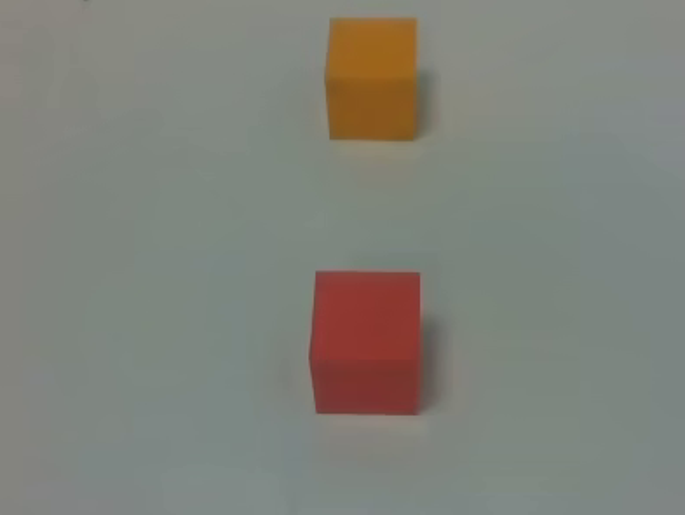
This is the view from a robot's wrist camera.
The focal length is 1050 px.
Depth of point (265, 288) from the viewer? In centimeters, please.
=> 45.5 centimeters
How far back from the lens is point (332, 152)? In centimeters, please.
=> 50.6 centimeters
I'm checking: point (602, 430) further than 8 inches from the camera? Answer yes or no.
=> yes
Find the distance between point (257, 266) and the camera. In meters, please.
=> 0.463 meters
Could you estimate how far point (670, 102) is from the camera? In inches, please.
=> 20.5 inches
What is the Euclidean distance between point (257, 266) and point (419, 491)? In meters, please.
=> 0.129 meters
